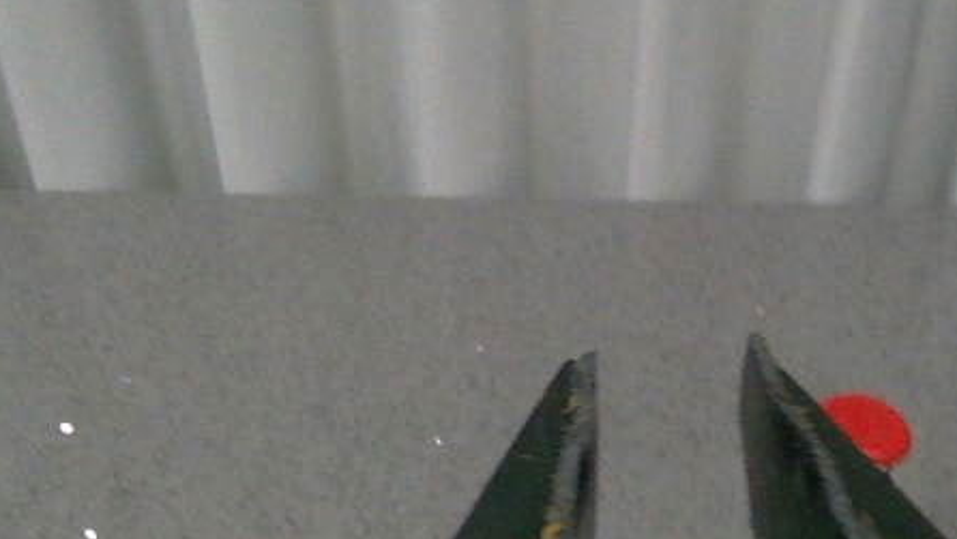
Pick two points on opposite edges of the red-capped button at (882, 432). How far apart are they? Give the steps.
Physical span ≈ 3.4 cm
Opposite edges: (845, 393), (905, 457)
Apparent span = √((905 − 845)² + (457 − 393)²) = 88 px
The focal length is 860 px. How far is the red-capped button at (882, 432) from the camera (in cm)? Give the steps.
Depth = focal length × physical span ÷ apparent span = 860 × 3.4 ÷ 88 = 33.2 cm
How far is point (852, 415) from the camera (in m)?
0.340
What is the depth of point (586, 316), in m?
0.523
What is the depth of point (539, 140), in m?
0.664
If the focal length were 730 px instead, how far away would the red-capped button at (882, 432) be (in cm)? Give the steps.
Depth = focal length × physical span ÷ apparent span = 730 × 3.4 ÷ 88 = 28.2 cm
